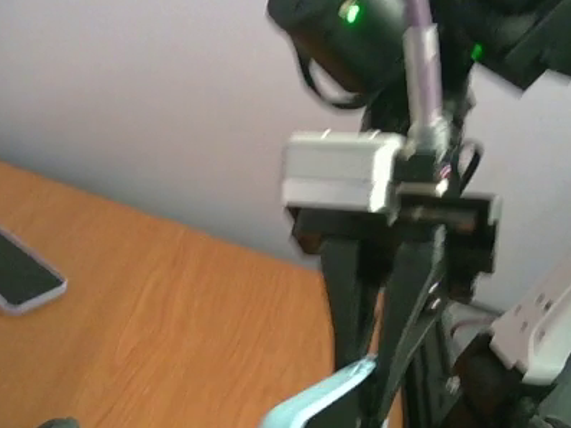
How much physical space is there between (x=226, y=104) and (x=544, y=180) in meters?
0.46

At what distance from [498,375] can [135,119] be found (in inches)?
23.15

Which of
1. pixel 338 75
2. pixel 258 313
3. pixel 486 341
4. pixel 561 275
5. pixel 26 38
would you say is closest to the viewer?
pixel 338 75

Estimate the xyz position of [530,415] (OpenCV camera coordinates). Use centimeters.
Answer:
(23.8, 19.6, 53.0)

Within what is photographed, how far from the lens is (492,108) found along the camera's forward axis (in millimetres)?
752

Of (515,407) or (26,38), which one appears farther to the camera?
(26,38)

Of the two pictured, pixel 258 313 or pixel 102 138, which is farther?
pixel 102 138

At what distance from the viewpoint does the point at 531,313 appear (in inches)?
20.27

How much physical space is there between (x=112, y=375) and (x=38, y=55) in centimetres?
48.1

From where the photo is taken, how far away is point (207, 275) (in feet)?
2.44

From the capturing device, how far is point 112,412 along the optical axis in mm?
518

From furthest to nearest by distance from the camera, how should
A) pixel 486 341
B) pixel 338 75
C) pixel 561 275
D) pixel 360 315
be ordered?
pixel 486 341 > pixel 561 275 > pixel 338 75 > pixel 360 315

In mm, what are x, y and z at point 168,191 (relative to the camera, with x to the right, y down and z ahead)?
(-177, -33, 865)

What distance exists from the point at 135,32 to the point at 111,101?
106 millimetres

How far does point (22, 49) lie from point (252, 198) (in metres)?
0.38

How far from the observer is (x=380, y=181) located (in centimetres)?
20.5

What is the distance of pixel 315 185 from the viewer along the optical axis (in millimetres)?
212

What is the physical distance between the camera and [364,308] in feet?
0.84

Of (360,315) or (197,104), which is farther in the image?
(197,104)

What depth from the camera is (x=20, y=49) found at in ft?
2.60

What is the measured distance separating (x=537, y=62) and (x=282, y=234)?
0.62m

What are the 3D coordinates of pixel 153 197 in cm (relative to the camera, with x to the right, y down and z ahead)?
(-20.3, -2.5, 87.1)

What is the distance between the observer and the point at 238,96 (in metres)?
0.79
